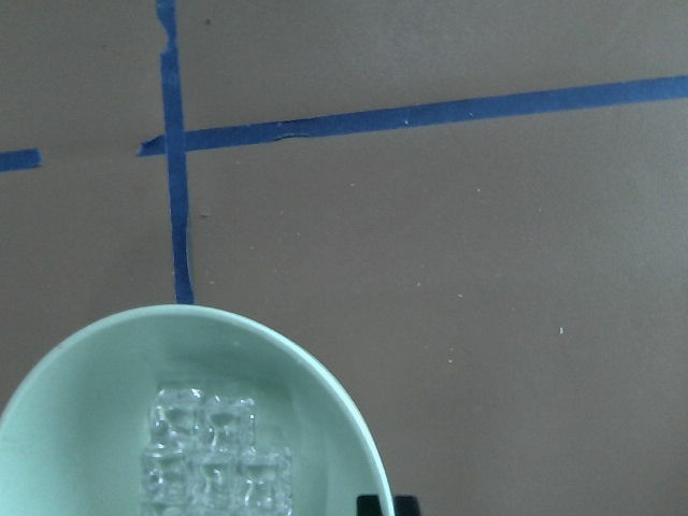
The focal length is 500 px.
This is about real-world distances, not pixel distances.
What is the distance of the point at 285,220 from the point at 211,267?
44mm

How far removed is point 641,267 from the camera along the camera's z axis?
0.225m

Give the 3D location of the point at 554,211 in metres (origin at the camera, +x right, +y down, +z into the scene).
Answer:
(0.096, -0.021, 0.229)

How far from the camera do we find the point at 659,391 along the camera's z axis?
224 millimetres

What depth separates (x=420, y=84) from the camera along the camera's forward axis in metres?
0.236

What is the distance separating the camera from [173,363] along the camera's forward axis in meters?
0.187

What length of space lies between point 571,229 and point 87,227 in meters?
0.236

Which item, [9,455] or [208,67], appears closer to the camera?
[9,455]

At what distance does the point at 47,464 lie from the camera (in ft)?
0.569

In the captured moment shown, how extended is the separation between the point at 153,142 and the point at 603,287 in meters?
0.227

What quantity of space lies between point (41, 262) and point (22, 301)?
23 millimetres

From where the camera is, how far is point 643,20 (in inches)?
8.89

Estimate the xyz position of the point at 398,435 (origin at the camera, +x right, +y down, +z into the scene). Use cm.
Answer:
(2.5, 8.5, 23.5)

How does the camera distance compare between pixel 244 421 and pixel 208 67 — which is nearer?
pixel 244 421

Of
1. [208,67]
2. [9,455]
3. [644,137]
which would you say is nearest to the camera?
[9,455]

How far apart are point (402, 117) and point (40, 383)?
0.601 feet

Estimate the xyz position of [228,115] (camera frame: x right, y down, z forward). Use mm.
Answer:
(-58, -69, 245)

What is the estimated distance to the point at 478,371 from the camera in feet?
0.761

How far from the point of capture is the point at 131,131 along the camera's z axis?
25.0 cm

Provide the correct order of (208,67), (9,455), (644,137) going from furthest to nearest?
(208,67) > (644,137) > (9,455)

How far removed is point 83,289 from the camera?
252 mm

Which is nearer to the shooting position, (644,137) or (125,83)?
(644,137)

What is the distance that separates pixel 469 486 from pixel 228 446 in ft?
0.380
